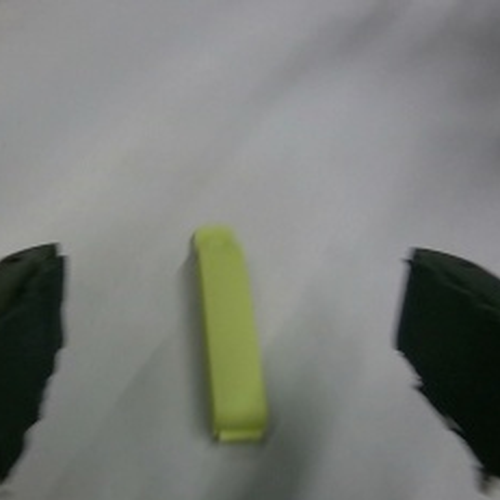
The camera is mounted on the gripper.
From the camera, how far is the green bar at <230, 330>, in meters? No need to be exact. That's 0.13 meters.
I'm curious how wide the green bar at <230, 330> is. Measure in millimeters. I'd estimate 14 millimeters.
